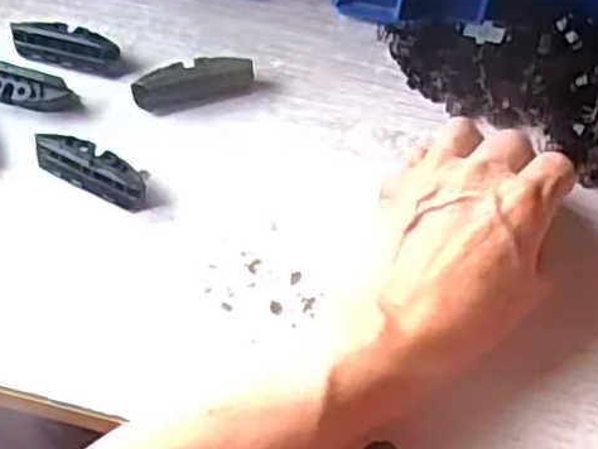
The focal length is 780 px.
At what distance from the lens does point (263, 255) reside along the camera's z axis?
42.4 centimetres

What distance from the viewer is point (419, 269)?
0.37 m

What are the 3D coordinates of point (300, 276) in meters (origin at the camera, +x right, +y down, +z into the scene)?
(0.001, 0.028, 0.418)

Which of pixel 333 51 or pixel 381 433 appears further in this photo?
pixel 333 51

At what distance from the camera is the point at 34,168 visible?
0.44 meters

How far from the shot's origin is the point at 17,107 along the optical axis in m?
0.46

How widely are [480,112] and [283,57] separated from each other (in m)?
0.12

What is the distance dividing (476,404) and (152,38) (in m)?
0.30

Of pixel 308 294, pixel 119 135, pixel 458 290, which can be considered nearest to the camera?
pixel 458 290

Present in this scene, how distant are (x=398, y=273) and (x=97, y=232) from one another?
0.555 feet

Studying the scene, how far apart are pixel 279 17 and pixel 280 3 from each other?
12 millimetres

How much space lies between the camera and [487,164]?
37.1 centimetres

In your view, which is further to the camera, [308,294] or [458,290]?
[308,294]

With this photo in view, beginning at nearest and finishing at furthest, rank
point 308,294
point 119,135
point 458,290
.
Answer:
point 458,290 < point 308,294 < point 119,135

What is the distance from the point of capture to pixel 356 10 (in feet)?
1.66

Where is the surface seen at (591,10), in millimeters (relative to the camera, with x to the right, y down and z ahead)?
(177, -129, 486)

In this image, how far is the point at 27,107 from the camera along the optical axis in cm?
46.3

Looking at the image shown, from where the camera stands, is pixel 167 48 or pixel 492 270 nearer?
pixel 492 270

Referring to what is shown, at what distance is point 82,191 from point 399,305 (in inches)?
7.70

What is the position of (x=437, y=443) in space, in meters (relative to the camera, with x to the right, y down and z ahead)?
(0.066, 0.105, 0.374)

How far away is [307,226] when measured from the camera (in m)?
0.43

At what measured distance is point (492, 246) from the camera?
0.35 meters

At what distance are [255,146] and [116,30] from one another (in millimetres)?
127
